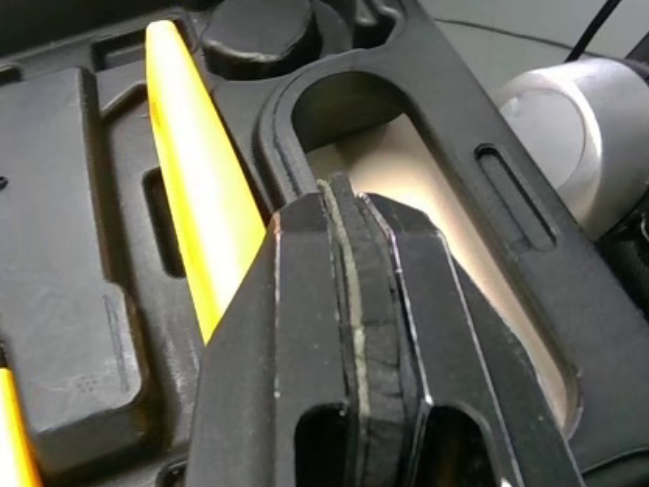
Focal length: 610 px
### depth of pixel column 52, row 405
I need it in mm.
About 101 mm.

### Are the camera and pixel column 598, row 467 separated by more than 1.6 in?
Yes.

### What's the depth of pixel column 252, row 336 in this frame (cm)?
About 6.2 cm.

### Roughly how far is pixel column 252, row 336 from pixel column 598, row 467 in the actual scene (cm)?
About 6.4 cm.

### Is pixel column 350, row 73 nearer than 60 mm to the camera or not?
No.

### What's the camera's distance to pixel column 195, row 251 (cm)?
About 9.9 cm.

